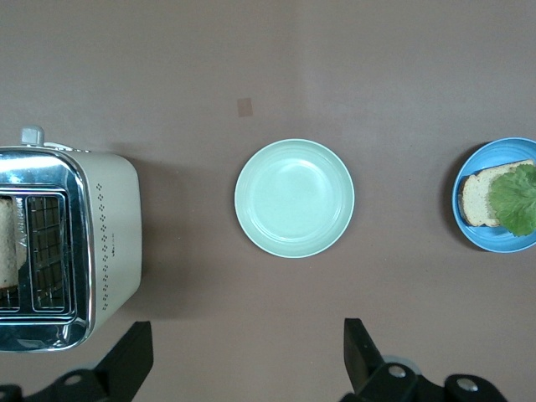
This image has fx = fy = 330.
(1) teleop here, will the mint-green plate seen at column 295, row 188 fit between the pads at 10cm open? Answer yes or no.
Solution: no
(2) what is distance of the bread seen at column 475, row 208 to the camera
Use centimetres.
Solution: 55.4
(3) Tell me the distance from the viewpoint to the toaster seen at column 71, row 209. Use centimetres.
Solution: 37.3
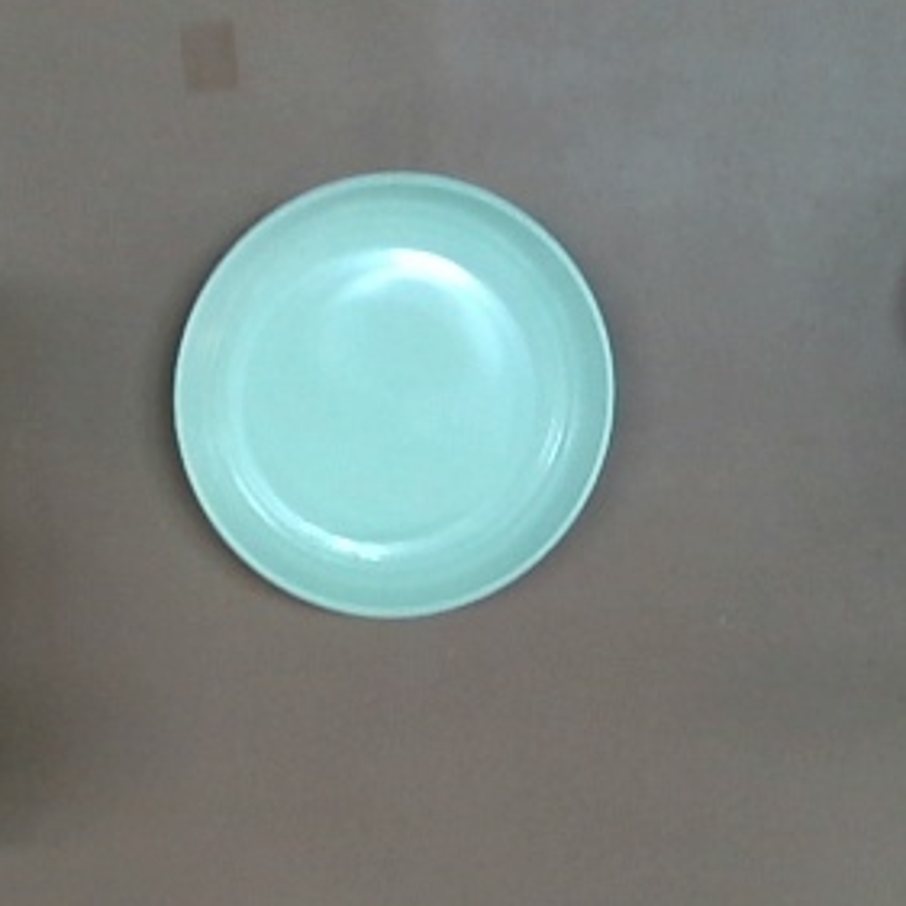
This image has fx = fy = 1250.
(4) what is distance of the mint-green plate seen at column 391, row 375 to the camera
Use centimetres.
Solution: 57.7
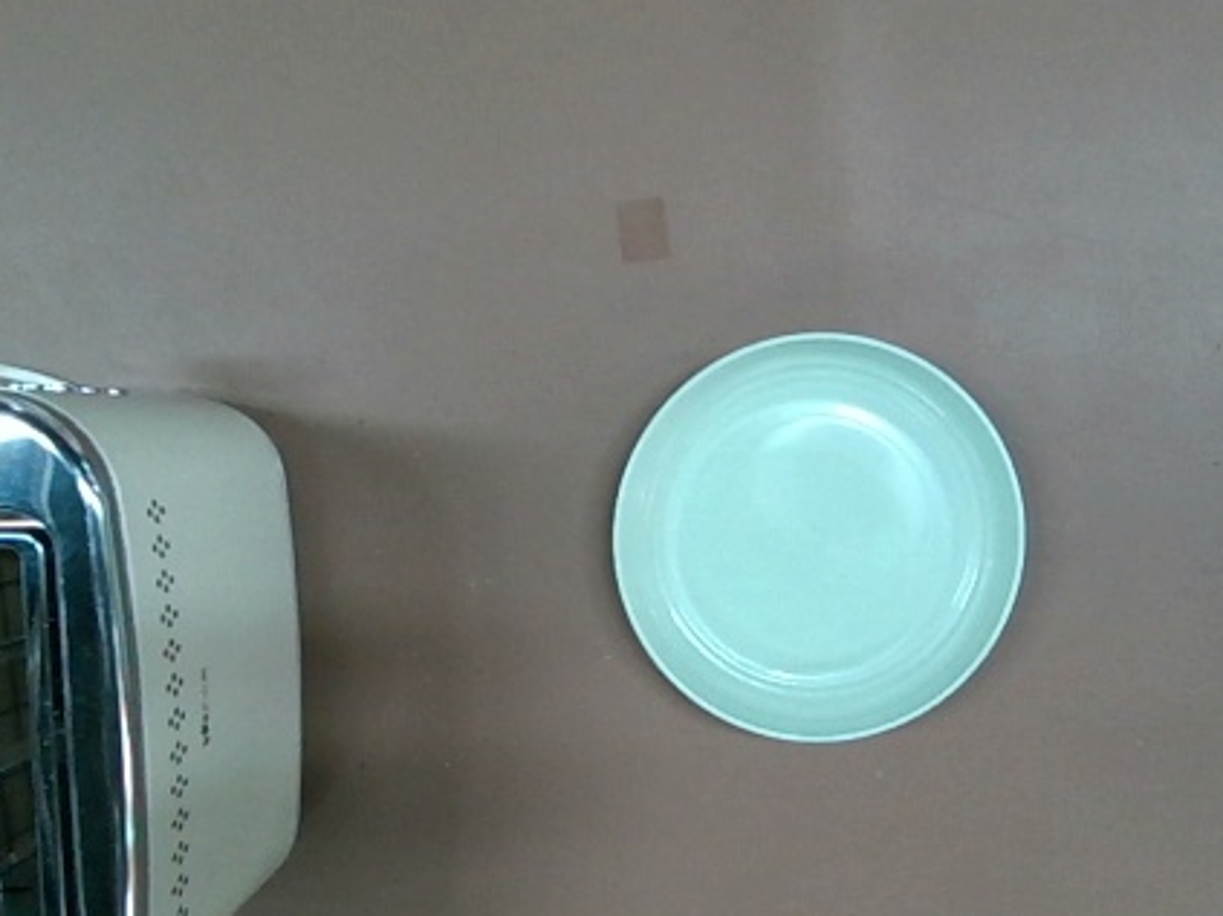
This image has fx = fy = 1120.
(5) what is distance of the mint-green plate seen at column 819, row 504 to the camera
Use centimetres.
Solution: 55.7
